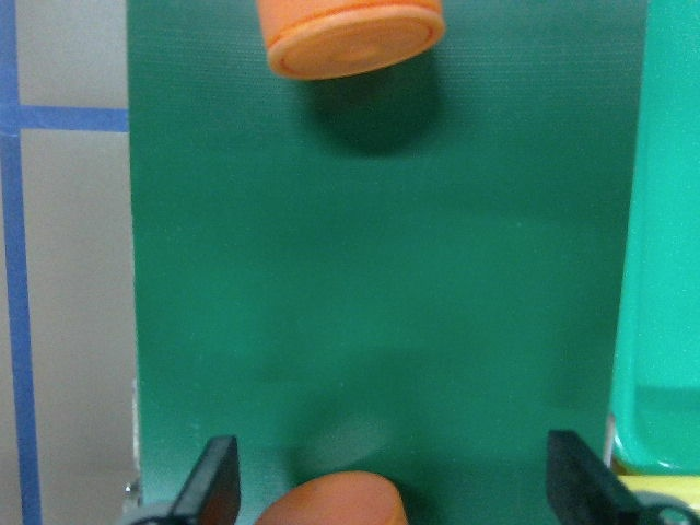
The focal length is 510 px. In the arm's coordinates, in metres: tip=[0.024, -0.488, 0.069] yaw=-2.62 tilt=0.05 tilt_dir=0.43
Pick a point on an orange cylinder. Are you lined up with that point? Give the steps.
Orange cylinder: pixel (317, 38)
Spot straight below the gripper: (390, 444)
Offset right in the image ≈ -0.016 m
Offset up in the image ≈ 0.114 m
Image right, in the arm's axes = (cos(yaw), sin(yaw)) = (cos(-2.62), sin(-2.62)) = (-0.867, -0.498)
Image up, in the arm's axes = (-sin(yaw), cos(yaw)) = (0.498, -0.867)
Move = offset right × image right + offset up × image up = -0.016 × (-0.867, -0.498) + 0.114 × (0.498, -0.867) = (0.071, -0.091) m
New position = tip + move = (0.024, -0.488) + (0.071, -0.091) = (0.095, -0.579) m
Length of the move = √(0.071² + (-0.091)²) = 0.115 m
Lined up (within 0.02 m)? 0.115 ≥ 0.02, so no
